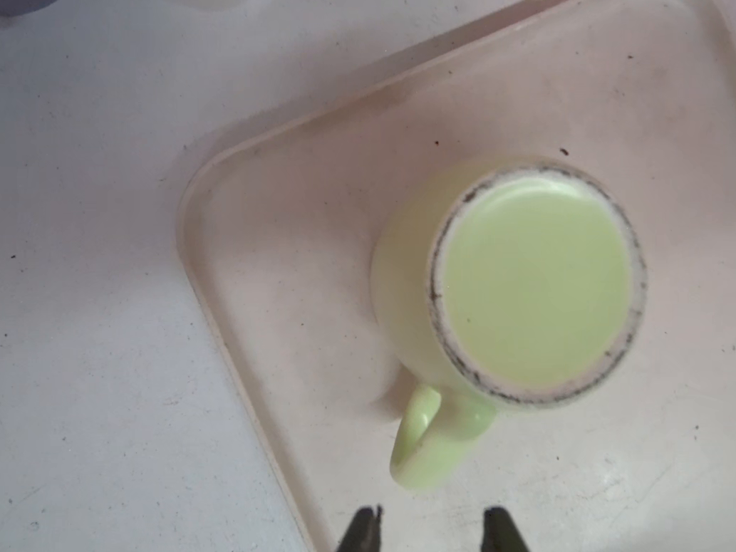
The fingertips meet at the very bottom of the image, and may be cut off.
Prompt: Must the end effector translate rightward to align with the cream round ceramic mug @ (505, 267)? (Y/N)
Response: Y

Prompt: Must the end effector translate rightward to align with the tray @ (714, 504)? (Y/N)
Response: Y

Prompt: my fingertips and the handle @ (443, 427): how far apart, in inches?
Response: 1.7 in

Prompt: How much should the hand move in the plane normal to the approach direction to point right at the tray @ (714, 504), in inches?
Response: right by 5.5 in and down by 4.5 in

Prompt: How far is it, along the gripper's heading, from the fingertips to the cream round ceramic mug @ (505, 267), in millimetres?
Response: 44 mm

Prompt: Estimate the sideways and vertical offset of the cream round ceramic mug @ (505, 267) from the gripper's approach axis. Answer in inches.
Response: right by 0.8 in and up by 1.4 in

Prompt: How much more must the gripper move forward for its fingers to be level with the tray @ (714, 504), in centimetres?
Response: 9.7 cm

